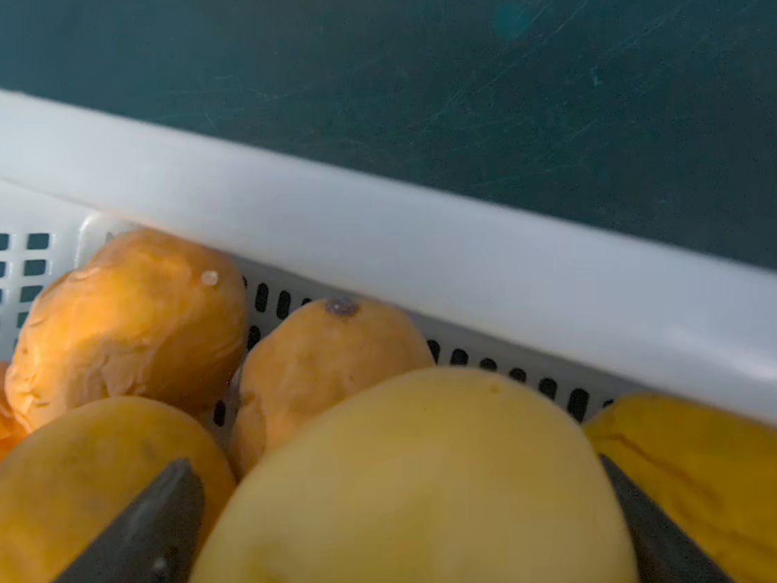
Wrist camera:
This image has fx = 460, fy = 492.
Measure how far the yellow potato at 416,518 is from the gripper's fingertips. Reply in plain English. The yellow potato at 416,518 sits 3.5 centimetres from the gripper's fingertips.
